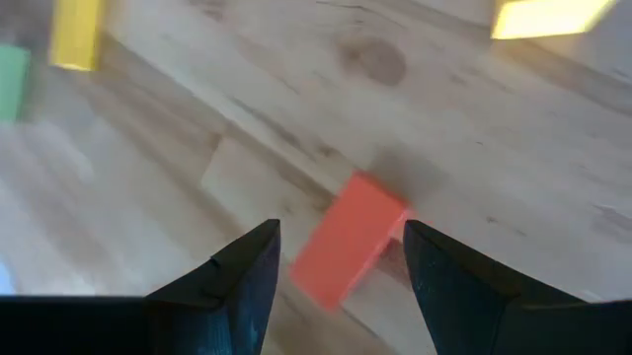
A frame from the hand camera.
tool tip to the red bar at <346, 250> along axis:
3 centimetres
wrist-cam vertical offset from the gripper axis to the red bar at <346, 250>:
Down: 2 centimetres
